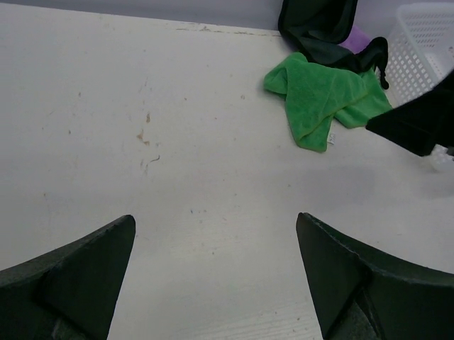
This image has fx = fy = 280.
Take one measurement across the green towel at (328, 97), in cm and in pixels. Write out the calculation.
Actual size ≈ 16.4 cm
Edges: (300, 53), (347, 127)
Apparent size = sqrt((347 - 300)^2 + (127 - 53)^2) = 88 px
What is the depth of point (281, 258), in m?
0.391
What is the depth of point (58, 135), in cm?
36.9
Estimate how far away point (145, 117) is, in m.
0.412
